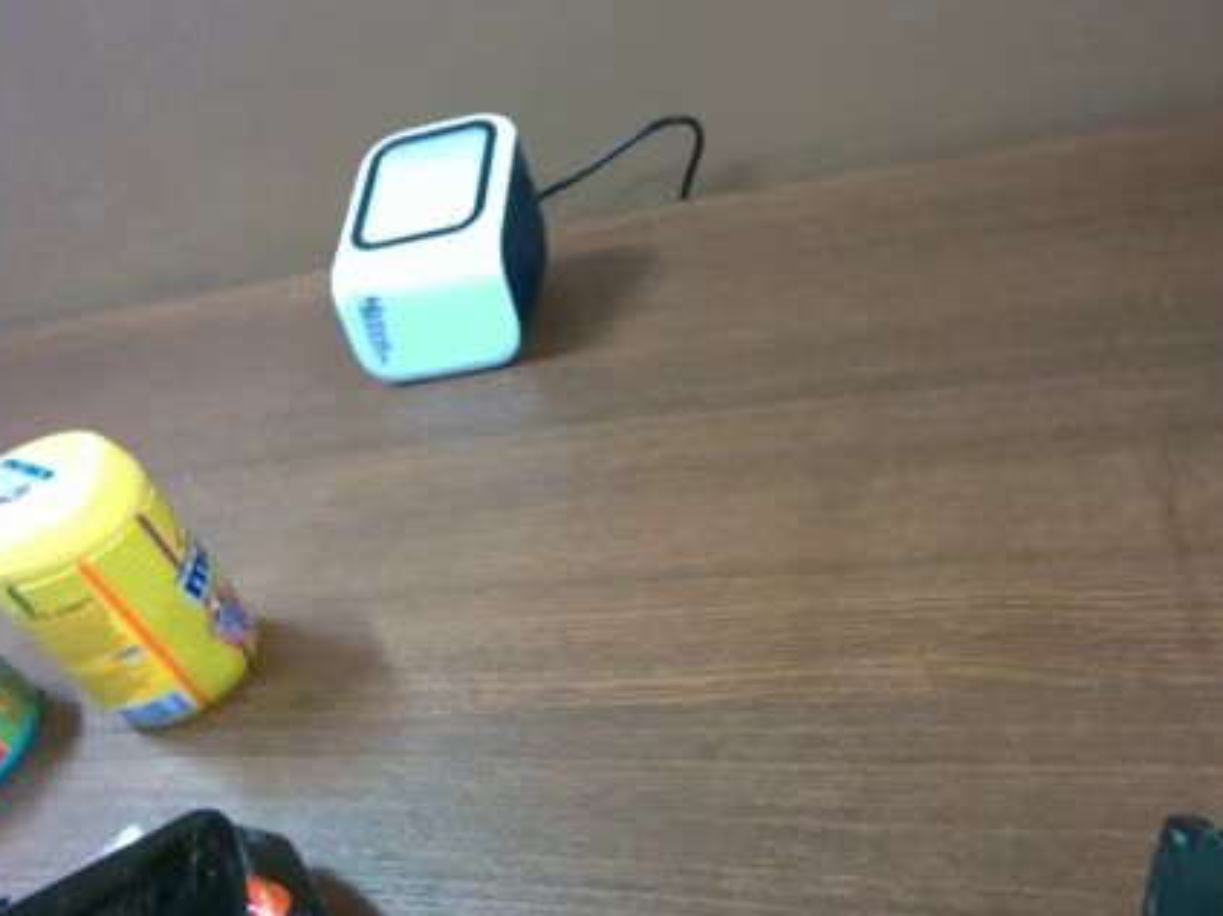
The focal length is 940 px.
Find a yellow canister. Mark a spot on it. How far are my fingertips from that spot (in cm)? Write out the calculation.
Where the fingertips would meet: at (694, 858), depth: about 9.5 cm
Yellow canister: at (65, 536), depth: about 27.3 cm
Ahead = object depth - fingertip depth = 27.3 - 9.5 = 17.8 cm
Right of the fingertips: about -18.5 cm
Down from the fingertips: about -2.8 cm
Distance = sqrt(ahead^2 + right^2 + down^2) = sqrt(17.8^2 + (-18.5)^2 + (-2.8)^2) = 25.8 cm
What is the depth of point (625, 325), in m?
0.470
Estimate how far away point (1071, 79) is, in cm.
52.1
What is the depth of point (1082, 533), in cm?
29.2
